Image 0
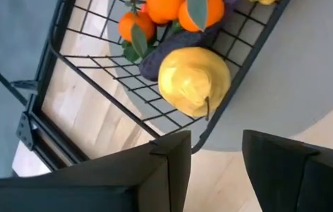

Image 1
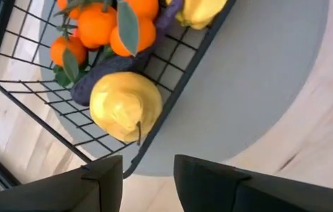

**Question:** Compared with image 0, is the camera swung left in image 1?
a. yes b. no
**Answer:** b. no

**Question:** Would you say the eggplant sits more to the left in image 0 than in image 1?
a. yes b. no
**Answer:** b. no

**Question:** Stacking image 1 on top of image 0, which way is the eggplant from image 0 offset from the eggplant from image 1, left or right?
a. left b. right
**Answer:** b. right

